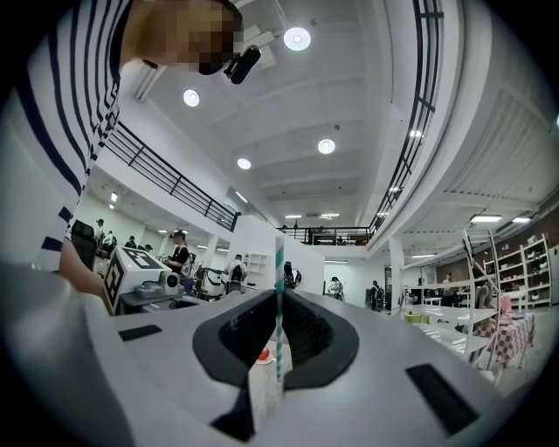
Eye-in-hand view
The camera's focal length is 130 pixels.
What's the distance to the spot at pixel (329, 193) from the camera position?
Around 704 cm.

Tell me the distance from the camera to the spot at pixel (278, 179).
667 cm from the camera.

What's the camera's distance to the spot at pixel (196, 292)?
318 cm.

